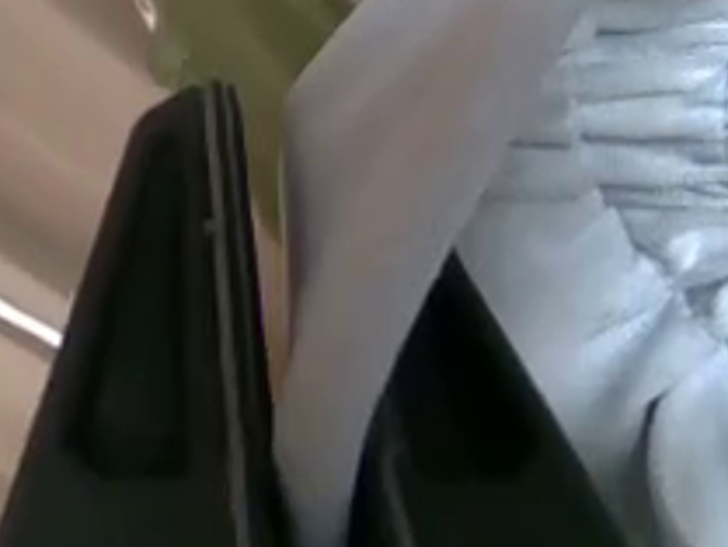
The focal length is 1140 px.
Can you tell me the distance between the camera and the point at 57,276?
2.616 feet

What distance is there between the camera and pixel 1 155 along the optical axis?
726 millimetres

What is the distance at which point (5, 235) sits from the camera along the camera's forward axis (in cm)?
75.1

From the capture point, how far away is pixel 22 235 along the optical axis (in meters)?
0.761
